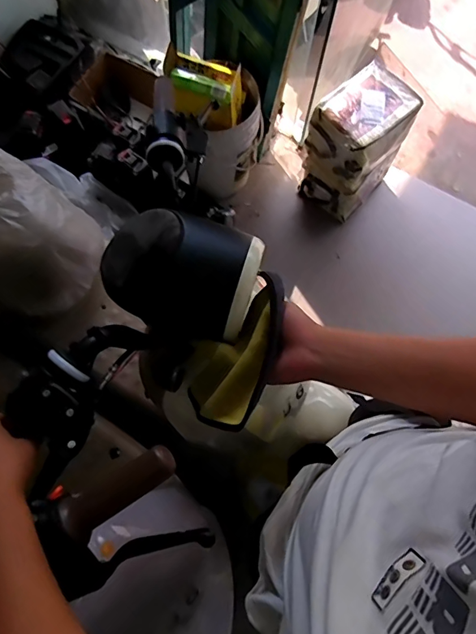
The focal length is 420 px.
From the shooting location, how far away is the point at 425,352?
1.428 feet

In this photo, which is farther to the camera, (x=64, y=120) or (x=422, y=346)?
(x=64, y=120)

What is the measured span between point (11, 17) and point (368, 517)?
222.7 centimetres

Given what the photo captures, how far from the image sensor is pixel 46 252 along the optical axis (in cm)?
87.6

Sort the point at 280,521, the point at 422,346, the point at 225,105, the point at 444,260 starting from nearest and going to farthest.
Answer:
the point at 422,346 → the point at 280,521 → the point at 225,105 → the point at 444,260

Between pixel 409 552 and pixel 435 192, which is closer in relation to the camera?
pixel 409 552

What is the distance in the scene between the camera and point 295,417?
3.332 ft

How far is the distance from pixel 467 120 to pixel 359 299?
3.542 ft

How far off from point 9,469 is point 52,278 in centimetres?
58.2

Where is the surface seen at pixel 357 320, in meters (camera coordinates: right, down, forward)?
(0.513, 0.013, 1.805)

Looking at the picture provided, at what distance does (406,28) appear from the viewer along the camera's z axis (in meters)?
2.18

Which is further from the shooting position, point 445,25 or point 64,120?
point 445,25

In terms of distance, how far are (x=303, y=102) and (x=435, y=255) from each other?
92.6cm

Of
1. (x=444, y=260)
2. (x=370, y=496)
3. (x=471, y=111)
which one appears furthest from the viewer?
(x=471, y=111)

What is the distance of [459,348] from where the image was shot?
1.381ft

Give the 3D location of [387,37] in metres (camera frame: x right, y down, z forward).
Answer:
(0.771, -1.445, 2.170)

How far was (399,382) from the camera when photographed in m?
0.45

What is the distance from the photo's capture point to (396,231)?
73.50 inches

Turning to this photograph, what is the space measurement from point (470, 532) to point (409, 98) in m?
1.47

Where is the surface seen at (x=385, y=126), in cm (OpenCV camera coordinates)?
(47.9, -61.9, 136.4)

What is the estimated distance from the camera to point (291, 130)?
74.65 inches

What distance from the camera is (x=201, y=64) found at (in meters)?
1.27

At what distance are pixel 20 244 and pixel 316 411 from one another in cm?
74.6
